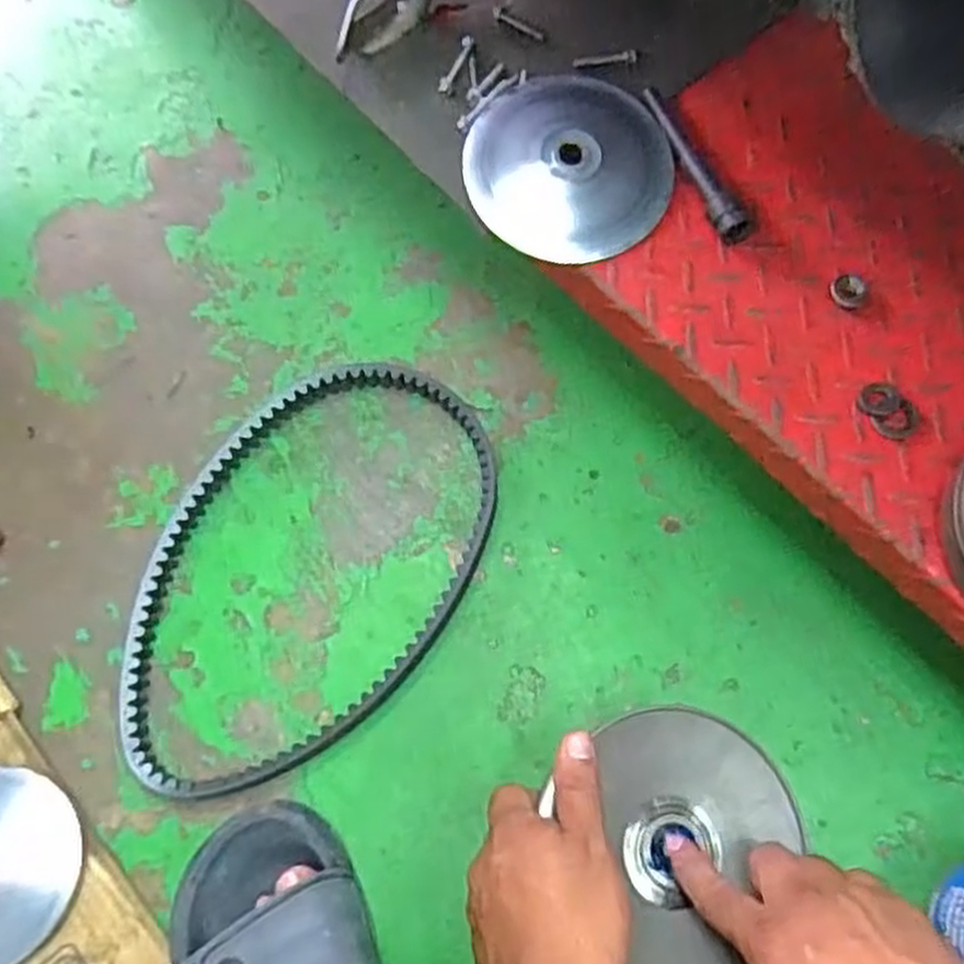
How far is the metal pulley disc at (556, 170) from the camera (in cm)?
56.0
